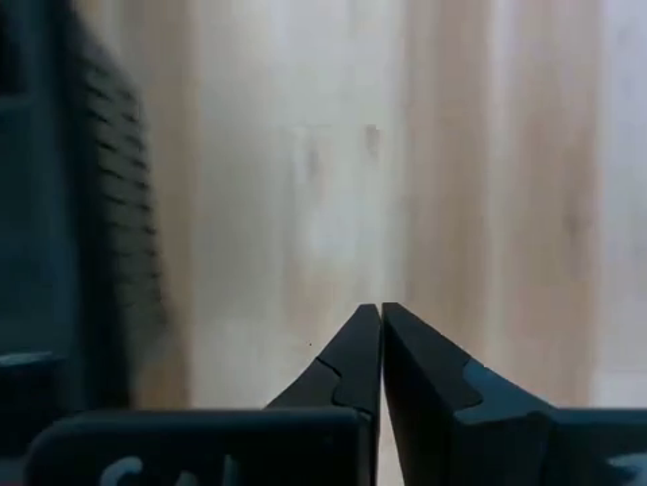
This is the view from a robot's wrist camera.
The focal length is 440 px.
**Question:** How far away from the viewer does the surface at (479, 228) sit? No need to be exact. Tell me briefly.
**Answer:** Along the camera's viewing axis, the surface at (479, 228) is 7 inches out.

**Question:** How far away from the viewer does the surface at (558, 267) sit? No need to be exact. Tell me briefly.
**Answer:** Along the camera's viewing axis, the surface at (558, 267) is 7 inches out.

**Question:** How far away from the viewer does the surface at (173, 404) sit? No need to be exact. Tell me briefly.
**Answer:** Along the camera's viewing axis, the surface at (173, 404) is 8 inches out.

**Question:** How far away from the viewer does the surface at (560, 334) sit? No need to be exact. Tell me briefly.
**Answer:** Along the camera's viewing axis, the surface at (560, 334) is 7 inches out.

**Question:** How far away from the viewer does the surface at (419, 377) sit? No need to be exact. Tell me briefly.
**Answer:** Along the camera's viewing axis, the surface at (419, 377) is 3 inches out.

